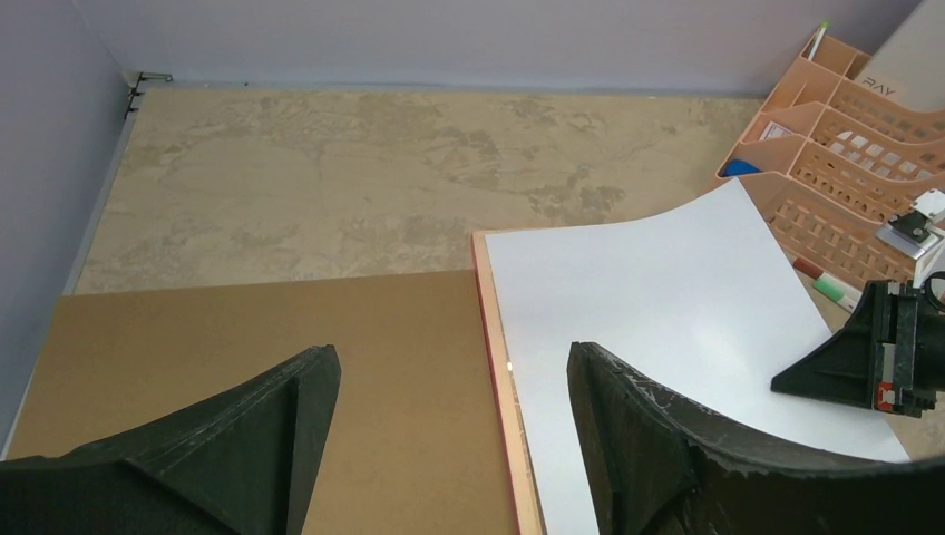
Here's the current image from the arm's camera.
<question>Report fingertip-to-sheet at (671, 287) range. In centimeters, please.</question>
<answer>41.1 centimetres</answer>
<question>How much more forward travel do the fingers need to be level with the brown backing board at (146, 350) (centimeters)?</question>
<answer>16.2 centimetres</answer>
